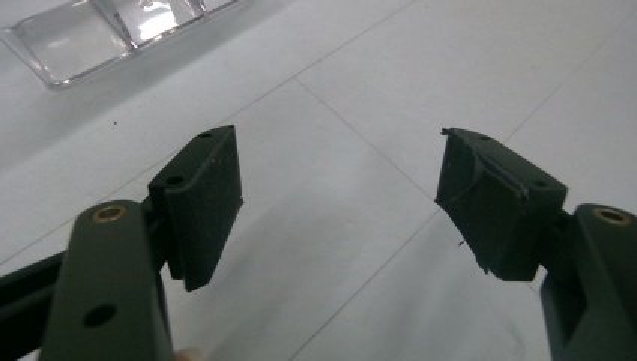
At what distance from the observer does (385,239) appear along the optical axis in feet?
0.416

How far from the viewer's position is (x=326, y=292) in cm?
11.7

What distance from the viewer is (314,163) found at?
0.461ft

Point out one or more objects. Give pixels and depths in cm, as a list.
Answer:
- organiser [83,45]: 16.7 cm

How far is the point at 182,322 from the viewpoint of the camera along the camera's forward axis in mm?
111

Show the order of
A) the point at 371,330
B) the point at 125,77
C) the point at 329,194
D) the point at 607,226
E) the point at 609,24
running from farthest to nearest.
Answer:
the point at 609,24, the point at 125,77, the point at 329,194, the point at 371,330, the point at 607,226

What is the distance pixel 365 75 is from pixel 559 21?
12.0 cm

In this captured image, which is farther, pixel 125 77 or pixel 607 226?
pixel 125 77

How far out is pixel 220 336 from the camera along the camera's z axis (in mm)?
109

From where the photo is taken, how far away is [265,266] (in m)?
0.120

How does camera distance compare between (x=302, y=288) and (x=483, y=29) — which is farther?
(x=483, y=29)

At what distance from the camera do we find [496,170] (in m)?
0.082

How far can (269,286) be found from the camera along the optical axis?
0.117m

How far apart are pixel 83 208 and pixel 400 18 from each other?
179 mm

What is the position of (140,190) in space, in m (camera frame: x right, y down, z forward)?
(-0.072, 0.004, 0.131)

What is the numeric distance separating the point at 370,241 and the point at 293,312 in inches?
1.52

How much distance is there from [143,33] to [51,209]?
10.1cm

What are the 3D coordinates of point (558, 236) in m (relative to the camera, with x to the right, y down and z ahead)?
(0.054, 0.013, 0.073)
